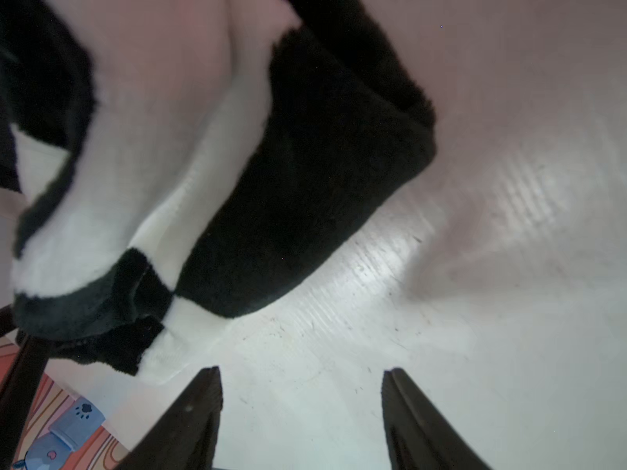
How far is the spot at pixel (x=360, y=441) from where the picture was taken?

18.2 centimetres.

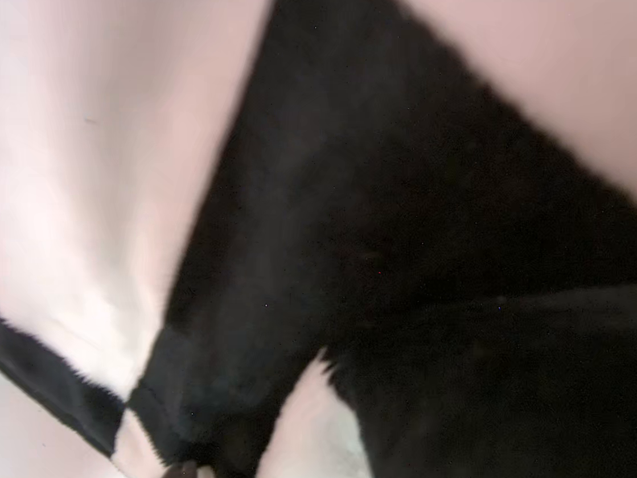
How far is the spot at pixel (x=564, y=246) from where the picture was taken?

8.1 centimetres.

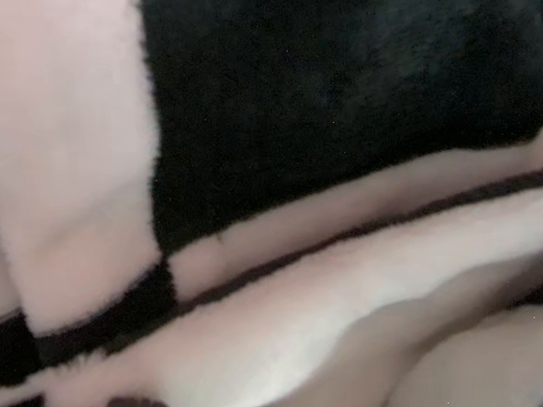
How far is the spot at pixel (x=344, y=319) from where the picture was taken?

11.9 centimetres.

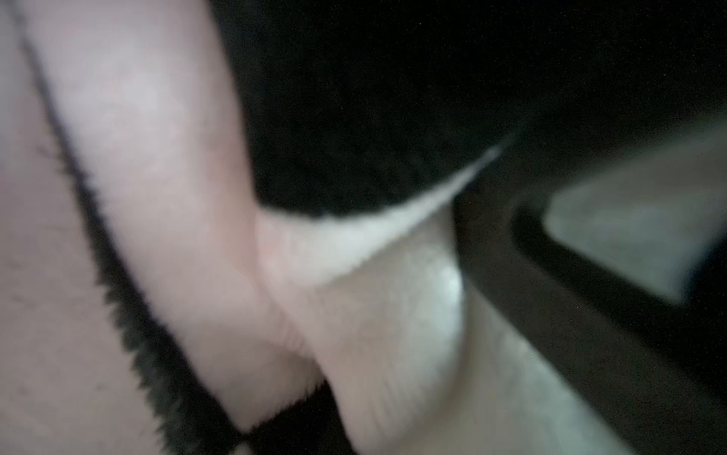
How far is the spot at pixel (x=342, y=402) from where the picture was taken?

6.1 centimetres.

